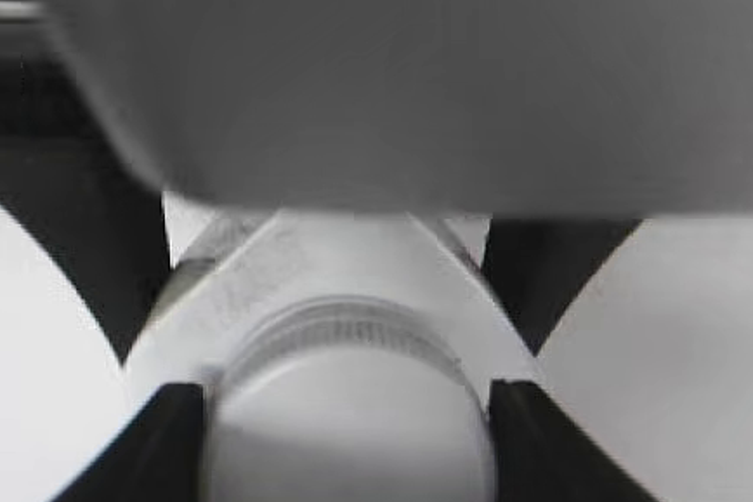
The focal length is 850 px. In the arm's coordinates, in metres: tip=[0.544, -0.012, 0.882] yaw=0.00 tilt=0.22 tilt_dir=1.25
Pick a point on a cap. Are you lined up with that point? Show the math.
Cap: pixel (346, 485)
Where the gripper would land: (349, 449)
Offset right in the picture ≈ -0.002 m
Offset up in the picture ≈ 0.002 m
Picture right, in the arm's axes = (cos(yaw), sin(yaw)) = (cos(0.00), sin(0.00)) = (1.000, 0.000)
Picture up, in the arm's axes = (-sin(yaw), cos(yaw)) = (0.000, 1.000)
Move = offset right * picture right + offset up * picture up = -0.002 * (1.000, 0.000) + 0.002 * (0.000, 1.000) = (-0.002, 0.002) m
Target = tip + move = (0.544, -0.012) + (-0.002, 0.002) = (0.542, -0.010) m
Distance to move = sqrt((-0.002)^2 + 0.002^2) = 0.003 m
Lined up (within 0.02 m)? 0.003 < 0.02, so yes
